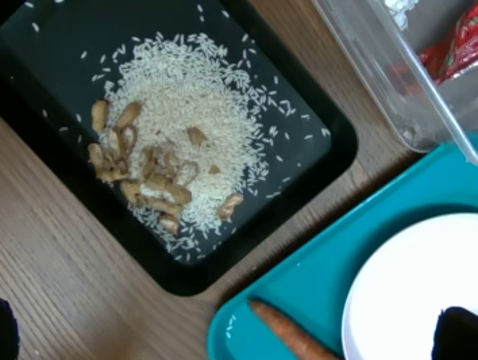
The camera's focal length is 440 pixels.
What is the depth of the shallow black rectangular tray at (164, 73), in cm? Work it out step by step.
Real size: about 19.9 cm
Opposite edges: (56, 173), (245, 0)
Size in pixels = sqrt((245 - 56)^2 + (173 - 0)^2) = 256 px
Distance = focal length * real size / size in pixels = 440 * 19.9 / 256 = 34.2 cm
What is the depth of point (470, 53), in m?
0.313
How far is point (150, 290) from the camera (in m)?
0.376
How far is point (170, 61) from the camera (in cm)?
34.7
